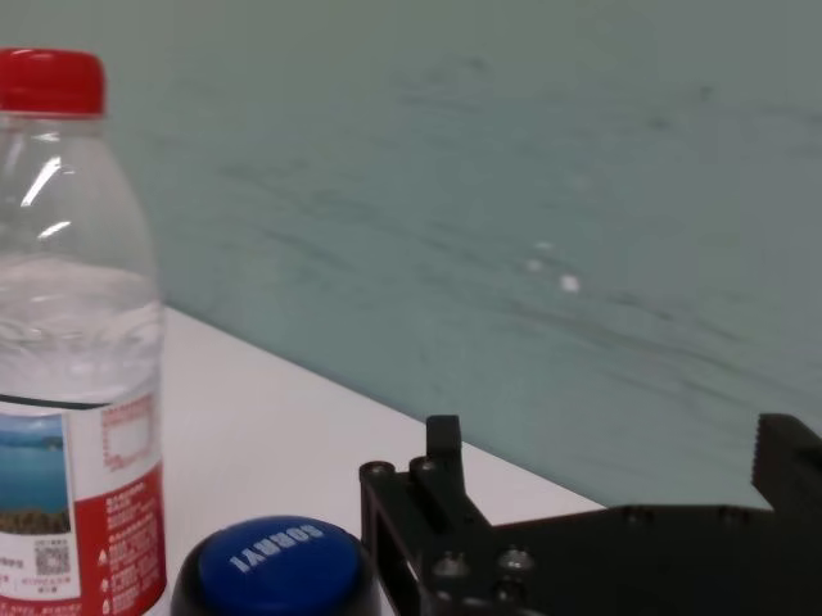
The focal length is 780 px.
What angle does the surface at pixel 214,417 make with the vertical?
90°.
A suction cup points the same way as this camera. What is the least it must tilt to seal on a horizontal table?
73°.
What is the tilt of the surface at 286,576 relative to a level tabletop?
12°.
